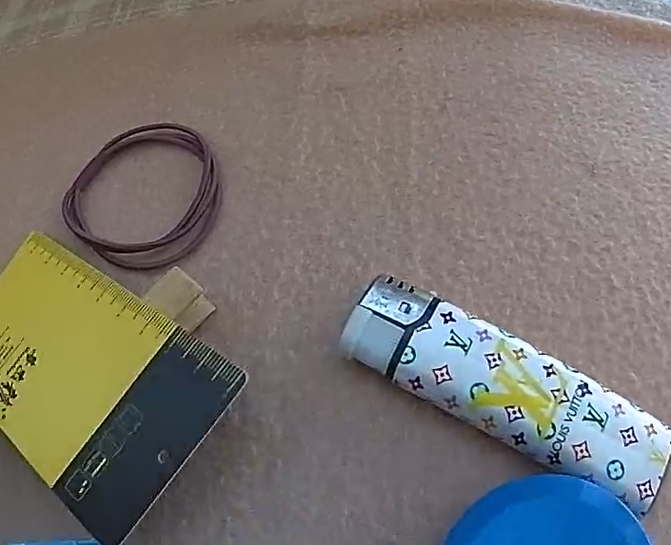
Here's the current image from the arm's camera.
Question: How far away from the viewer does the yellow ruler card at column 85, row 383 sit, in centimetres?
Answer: 13.0

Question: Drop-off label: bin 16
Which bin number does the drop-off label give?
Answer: The drop-off label gives bin 16.

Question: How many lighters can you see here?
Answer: Just one

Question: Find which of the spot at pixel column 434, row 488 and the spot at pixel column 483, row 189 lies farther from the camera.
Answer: spot at pixel column 483, row 189

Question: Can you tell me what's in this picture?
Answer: A white lighter with a colourful monogram pattern, a looped purplish band, a yellow-and-black card with ruler markings and part of a round blue object lie on a pinkish-tan cloth.

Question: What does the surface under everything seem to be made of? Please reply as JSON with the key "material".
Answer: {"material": "soft fabric"}

